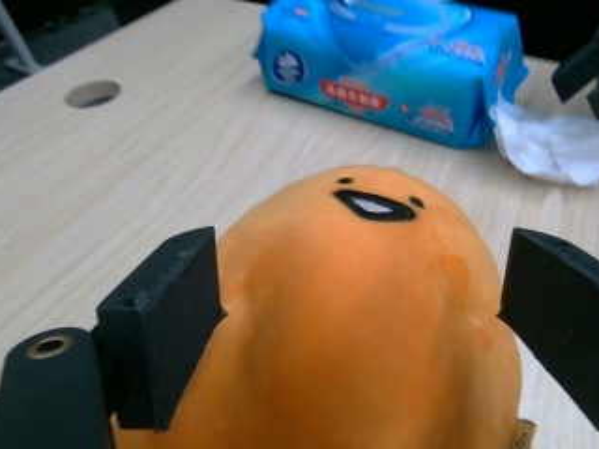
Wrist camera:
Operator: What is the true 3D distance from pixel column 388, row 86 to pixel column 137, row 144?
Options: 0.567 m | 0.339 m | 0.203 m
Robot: 0.203 m
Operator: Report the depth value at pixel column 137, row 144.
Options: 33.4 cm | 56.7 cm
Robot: 33.4 cm
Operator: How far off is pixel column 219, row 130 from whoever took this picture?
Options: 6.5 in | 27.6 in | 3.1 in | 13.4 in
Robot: 13.4 in
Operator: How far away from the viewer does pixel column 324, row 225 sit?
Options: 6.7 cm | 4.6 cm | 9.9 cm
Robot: 9.9 cm
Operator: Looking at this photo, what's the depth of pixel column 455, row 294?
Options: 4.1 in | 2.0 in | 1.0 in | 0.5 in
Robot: 4.1 in
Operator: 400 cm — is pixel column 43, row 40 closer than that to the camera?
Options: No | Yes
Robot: Yes
